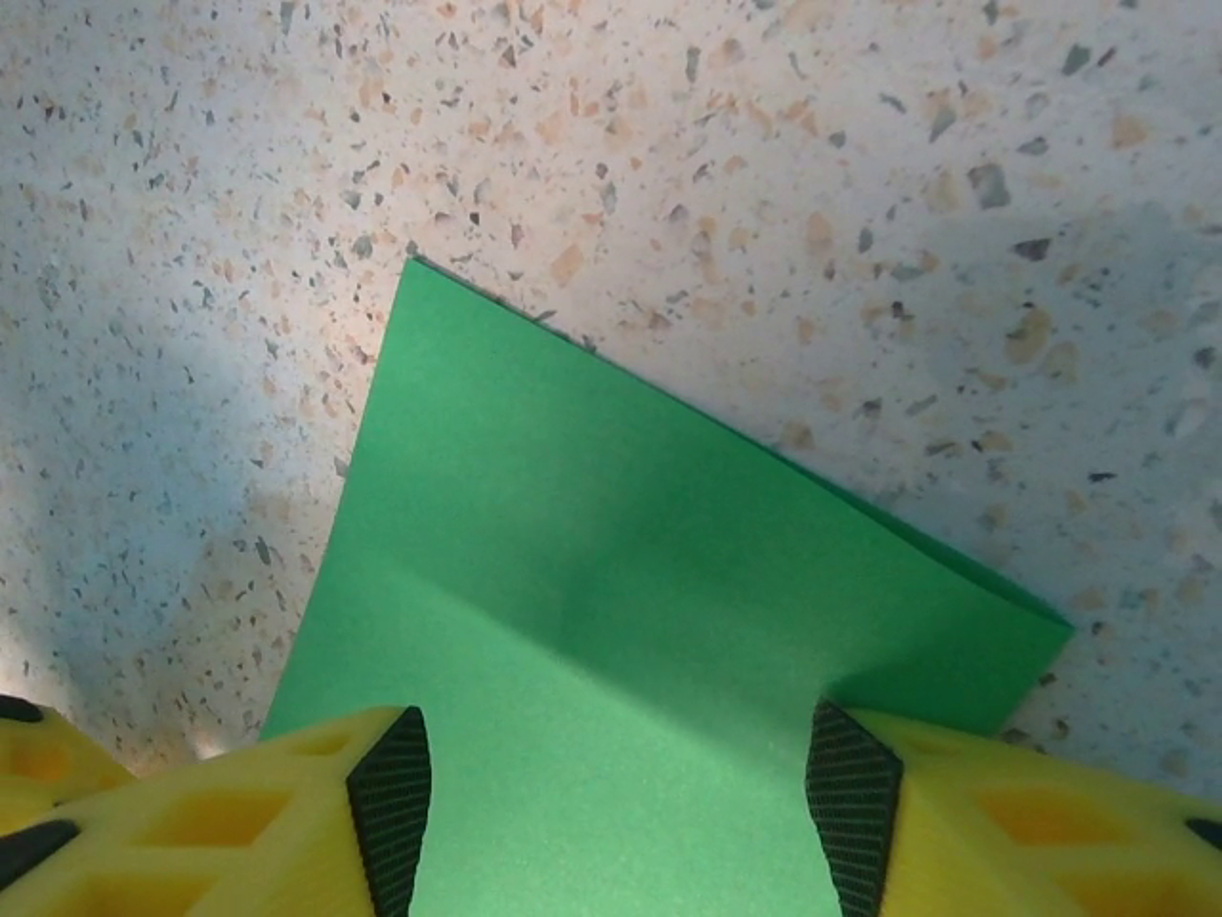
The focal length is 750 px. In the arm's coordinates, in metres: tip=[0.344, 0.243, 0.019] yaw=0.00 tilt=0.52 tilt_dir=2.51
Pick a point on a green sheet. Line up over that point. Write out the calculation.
Green sheet: pixel (617, 602)
Where the gripper would land: (655, 708)
Error right in the picture ≈ -0.005 m
Error up in the picture ≈ 0.015 m
Picture right, in the arm's axes = (cos(yaw), sin(yaw)) = (cos(0.00), sin(0.00)) = (1.000, 0.000)
Picture up, in the arm's axes = (-sin(yaw), cos(yaw)) = (0.000, 1.000)
Move = error right × picture right + error up × picture up = -0.005 × (1.000, 0.000) + 0.015 × (0.000, 1.000) = (-0.005, 0.015) m
New position = tip + move = (0.344, 0.243) + (-0.005, 0.015) = (0.339, 0.258) m
Length of the move = √((-0.005)² + 0.015²) = 0.016 m
Lined up to begin with (within 0.02 m)? 0.016 < 0.02, so yes
